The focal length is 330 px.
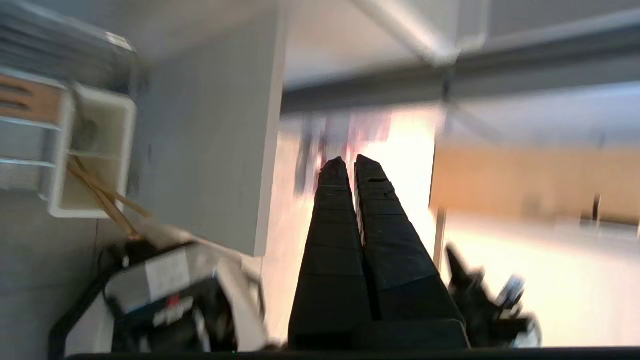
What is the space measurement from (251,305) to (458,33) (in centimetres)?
90.5

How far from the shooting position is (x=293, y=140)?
1.391 metres

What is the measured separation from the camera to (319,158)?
4.556 feet

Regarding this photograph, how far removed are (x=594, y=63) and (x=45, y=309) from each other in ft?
4.200

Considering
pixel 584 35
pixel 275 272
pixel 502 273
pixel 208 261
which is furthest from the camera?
pixel 502 273

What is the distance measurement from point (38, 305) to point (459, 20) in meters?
1.146

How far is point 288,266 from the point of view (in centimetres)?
144.3

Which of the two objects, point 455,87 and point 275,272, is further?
point 275,272

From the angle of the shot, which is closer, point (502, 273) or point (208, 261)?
point (208, 261)

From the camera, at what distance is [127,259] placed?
790 mm

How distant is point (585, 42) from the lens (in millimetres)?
493

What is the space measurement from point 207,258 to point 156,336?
0.225 m

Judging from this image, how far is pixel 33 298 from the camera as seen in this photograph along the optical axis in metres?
0.817

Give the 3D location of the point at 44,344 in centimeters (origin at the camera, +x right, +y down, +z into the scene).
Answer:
(-71.6, 41.2, 84.3)

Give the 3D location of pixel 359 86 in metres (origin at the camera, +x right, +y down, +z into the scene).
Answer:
(0.092, -0.233, 0.768)

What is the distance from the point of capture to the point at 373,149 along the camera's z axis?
145.7 centimetres

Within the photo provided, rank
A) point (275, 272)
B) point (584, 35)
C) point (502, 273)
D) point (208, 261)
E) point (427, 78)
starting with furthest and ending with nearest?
point (502, 273) → point (275, 272) → point (208, 261) → point (427, 78) → point (584, 35)

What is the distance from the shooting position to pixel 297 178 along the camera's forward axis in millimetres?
1428

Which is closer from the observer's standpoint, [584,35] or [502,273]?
[584,35]

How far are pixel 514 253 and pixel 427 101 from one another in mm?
1618

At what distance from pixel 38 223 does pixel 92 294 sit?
256 millimetres

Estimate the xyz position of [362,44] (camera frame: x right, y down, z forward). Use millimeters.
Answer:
(79, -265, 611)

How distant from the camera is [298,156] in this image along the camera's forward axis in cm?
142.4
